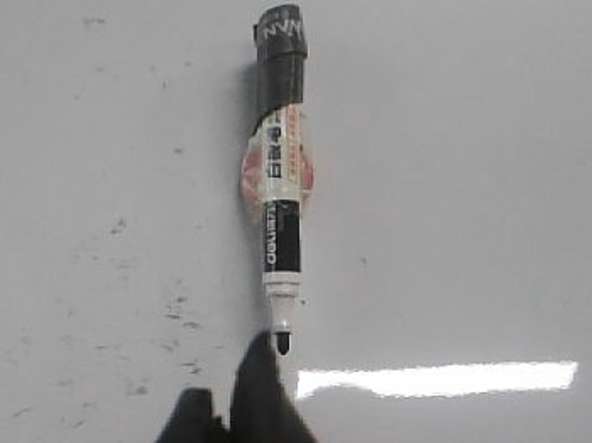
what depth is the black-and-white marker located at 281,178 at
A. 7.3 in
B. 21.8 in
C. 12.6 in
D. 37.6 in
C
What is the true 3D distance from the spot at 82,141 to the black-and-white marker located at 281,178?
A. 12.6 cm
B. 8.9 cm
B
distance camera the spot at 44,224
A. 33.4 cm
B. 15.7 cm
A
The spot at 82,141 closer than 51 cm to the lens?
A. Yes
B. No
A
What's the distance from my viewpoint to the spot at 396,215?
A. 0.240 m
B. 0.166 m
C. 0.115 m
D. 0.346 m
D
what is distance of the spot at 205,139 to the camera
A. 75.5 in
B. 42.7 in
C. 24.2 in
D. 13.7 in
D
